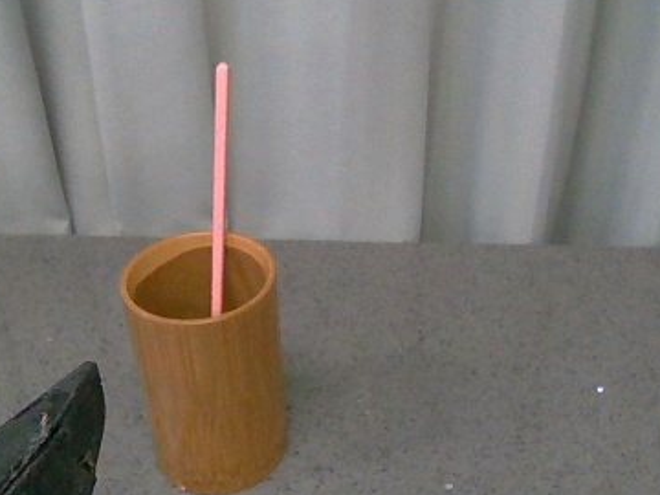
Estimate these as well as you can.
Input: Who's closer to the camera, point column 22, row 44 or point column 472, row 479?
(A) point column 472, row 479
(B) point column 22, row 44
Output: A
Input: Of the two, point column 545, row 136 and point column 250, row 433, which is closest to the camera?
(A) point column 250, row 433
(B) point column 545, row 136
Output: A
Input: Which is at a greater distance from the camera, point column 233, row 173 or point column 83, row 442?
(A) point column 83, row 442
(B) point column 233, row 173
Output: B
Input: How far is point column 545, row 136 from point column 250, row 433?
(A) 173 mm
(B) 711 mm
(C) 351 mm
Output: C
